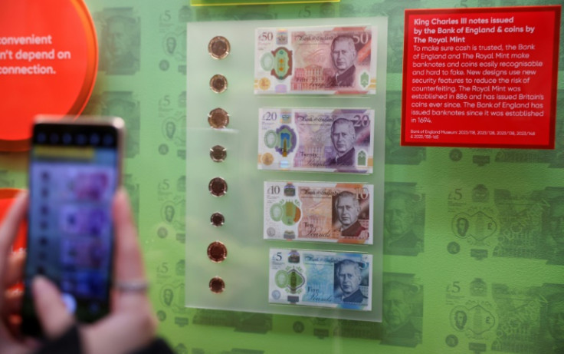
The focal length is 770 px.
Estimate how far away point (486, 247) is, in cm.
87.7
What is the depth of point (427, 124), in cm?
86.1
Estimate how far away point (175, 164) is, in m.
0.94
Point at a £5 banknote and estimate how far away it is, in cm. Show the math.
Position in the image: (320, 279)
Endpoints: (269, 274), (372, 283)
Size in pixels = √((372 − 269)² + (283 − 274)²) = 103 px
Actual size ≈ 12.1 cm
Distance from the camera = focal length × actual size / size in pixels = 770 × 12.1 / 103 = 90.5 cm
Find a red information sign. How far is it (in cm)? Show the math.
Position in the image: (481, 77)
Endpoints: (403, 92), (556, 61)
Size in pixels = √((556 − 403)² + (92 − 61)²) = 156 px
Actual size ≈ 17.2 cm
Distance from the camera = focal length × actual size / size in pixels = 770 × 17.2 / 156 = 84.9 cm
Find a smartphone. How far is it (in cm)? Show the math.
Position in the image: (72, 213)
Endpoints: (40, 336), (81, 117)
Size in pixels = √((81 − 40)² + (336 − 117)²) = 223 px
Actual size ≈ 17.4 cm
Distance from the camera = focal length × actual size / size in pixels = 770 × 17.4 / 223 = 60.1 cm
